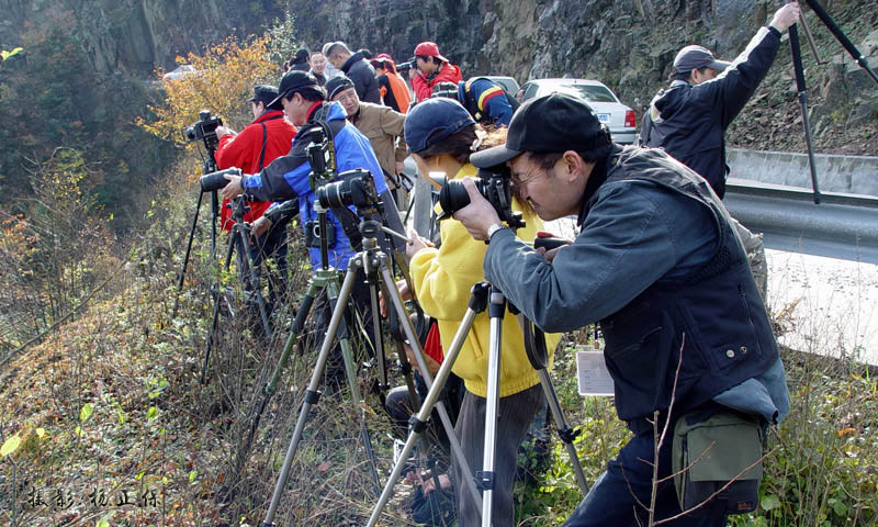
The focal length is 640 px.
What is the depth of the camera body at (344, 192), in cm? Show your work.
Edge pixels: (316, 200), (376, 189)
True size ~ 24.5 cm
Apparent size = sqrt((376 - 316)**2 + (200 - 189)**2) = 61 px
Depth = focal length * true size / apparent size = 640 * 24.5 / 61 = 257.0 cm
